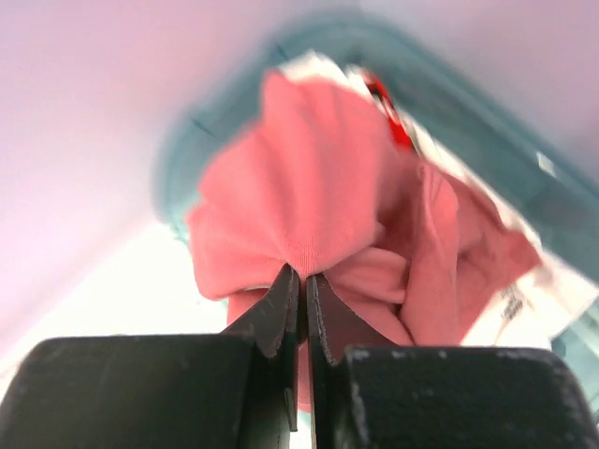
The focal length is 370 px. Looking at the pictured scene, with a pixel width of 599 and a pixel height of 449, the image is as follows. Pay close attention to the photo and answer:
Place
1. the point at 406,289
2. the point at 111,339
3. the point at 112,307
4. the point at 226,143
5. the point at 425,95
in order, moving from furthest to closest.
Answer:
the point at 112,307 → the point at 226,143 → the point at 425,95 → the point at 406,289 → the point at 111,339

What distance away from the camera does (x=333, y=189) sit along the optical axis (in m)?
0.146

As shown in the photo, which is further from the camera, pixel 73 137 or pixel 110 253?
pixel 110 253

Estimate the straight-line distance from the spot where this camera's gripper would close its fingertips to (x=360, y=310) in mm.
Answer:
29

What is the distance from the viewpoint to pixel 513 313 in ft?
0.936

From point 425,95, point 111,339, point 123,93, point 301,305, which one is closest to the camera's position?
point 111,339

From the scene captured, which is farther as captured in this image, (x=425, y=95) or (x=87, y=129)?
(x=425, y=95)

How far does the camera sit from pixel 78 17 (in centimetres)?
21.5

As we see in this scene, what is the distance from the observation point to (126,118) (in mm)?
292

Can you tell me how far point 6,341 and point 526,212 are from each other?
0.543 m

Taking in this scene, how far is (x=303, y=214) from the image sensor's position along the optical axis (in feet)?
0.454

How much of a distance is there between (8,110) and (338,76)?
245mm

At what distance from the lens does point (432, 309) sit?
0.162 m

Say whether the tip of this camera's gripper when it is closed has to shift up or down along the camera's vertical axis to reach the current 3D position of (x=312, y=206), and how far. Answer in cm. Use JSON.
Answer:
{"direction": "up", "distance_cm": 2.7}

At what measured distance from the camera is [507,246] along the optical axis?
29.0 cm

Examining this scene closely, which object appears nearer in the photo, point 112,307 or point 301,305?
point 301,305

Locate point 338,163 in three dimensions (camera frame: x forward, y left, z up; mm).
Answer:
(154, -13, 28)

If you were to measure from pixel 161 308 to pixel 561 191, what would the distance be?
0.364 m

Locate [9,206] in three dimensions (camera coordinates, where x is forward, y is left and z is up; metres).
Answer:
(0.284, 0.232, 0.019)

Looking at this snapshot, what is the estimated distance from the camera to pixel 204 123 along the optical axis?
32.6 cm

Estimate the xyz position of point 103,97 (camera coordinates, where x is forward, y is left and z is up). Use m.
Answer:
(0.265, 0.148, 0.097)

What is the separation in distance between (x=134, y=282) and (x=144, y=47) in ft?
0.776

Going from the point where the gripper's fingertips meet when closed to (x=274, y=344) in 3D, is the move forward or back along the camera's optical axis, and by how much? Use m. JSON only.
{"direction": "back", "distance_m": 0.076}

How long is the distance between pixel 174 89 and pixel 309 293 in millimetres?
254

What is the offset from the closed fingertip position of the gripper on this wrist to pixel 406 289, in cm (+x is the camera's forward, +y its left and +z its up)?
(1.9, -4.7, -0.9)

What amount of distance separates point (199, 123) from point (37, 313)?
288mm

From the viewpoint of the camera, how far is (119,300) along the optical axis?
38.7 cm
